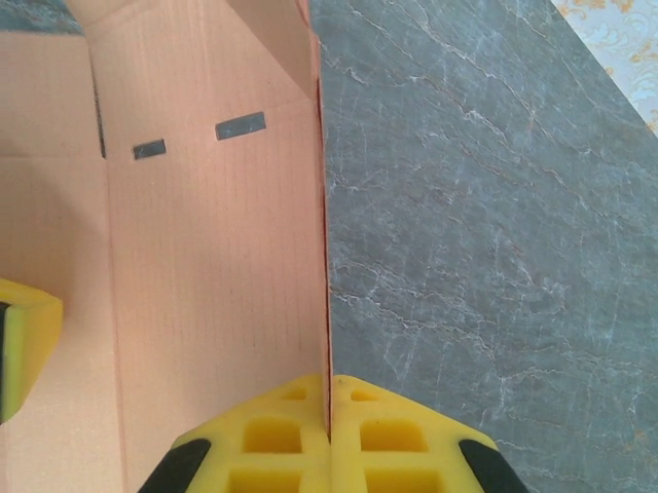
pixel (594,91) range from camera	35 cm.
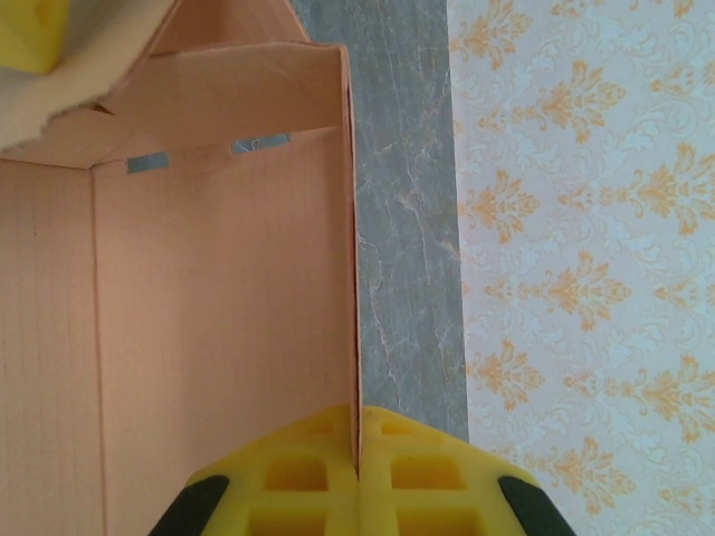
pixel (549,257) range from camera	34 cm.
